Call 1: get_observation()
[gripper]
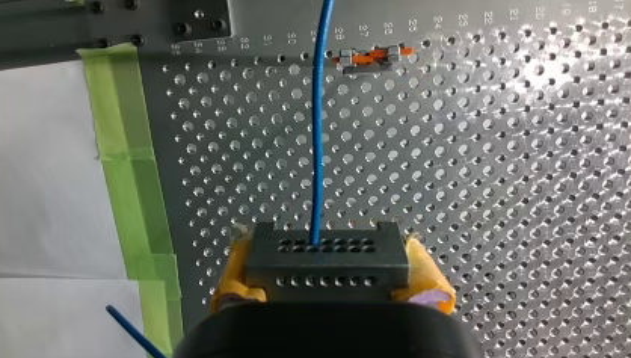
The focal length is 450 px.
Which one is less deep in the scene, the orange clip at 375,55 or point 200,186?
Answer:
The orange clip at 375,55.
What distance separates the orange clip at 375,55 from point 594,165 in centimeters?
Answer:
Approx. 26.0 centimetres.
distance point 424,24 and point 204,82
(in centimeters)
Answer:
Approx. 19.2 centimetres.
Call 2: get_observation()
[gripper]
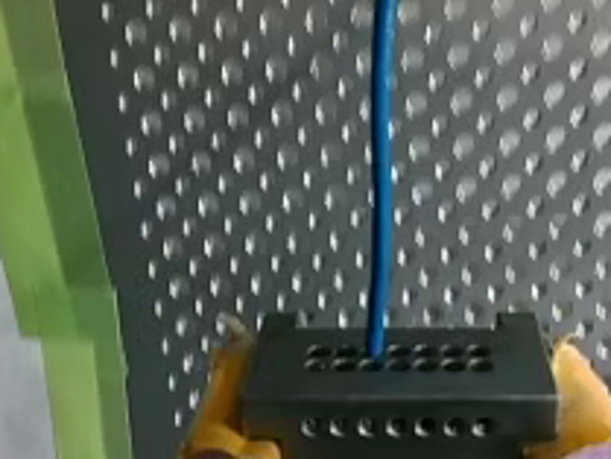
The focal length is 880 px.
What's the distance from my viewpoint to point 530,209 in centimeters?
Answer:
Approx. 38.9 centimetres.
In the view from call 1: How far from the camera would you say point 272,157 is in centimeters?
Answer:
Approx. 40.8 centimetres.
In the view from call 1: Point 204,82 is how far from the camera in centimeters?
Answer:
Approx. 39.9 centimetres.
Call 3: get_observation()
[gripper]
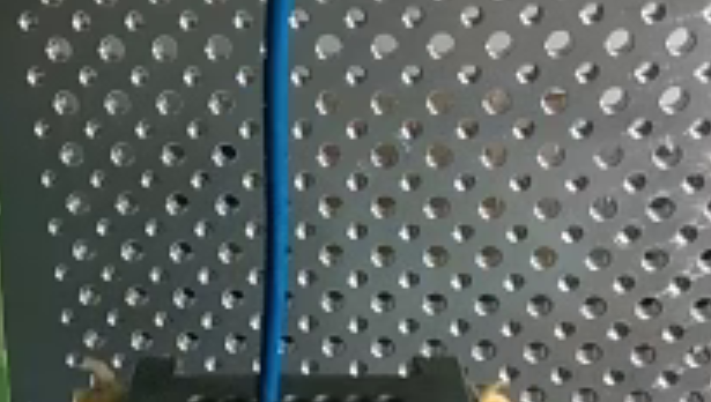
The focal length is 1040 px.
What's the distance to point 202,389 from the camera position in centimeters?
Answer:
Approx. 12.1 centimetres.
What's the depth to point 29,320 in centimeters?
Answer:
Approx. 42.4 centimetres.
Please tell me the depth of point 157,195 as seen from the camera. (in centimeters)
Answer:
Approx. 40.2 centimetres.
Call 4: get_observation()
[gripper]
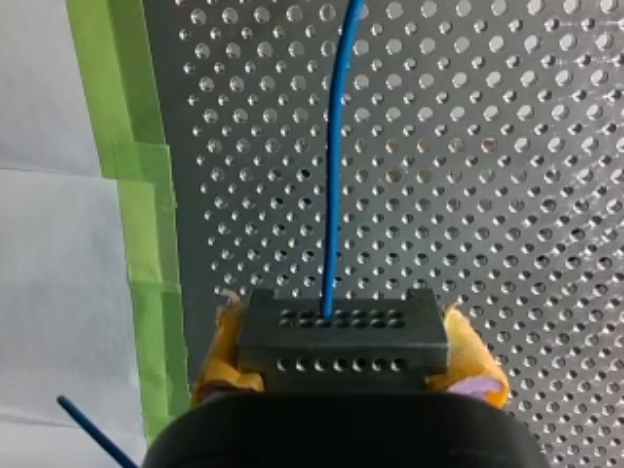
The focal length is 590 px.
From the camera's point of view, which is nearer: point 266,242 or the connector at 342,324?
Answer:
The connector at 342,324.
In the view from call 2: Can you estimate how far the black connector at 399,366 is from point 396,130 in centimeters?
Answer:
Approx. 28.0 centimetres.
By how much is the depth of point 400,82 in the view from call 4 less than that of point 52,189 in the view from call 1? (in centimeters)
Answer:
6.6 centimetres.
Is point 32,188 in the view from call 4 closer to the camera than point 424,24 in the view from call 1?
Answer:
No.
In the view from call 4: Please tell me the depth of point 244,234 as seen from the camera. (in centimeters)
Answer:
Approx. 42.2 centimetres.
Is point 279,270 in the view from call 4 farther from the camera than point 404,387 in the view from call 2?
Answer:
Yes.
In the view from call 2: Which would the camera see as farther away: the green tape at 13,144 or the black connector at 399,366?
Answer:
The green tape.
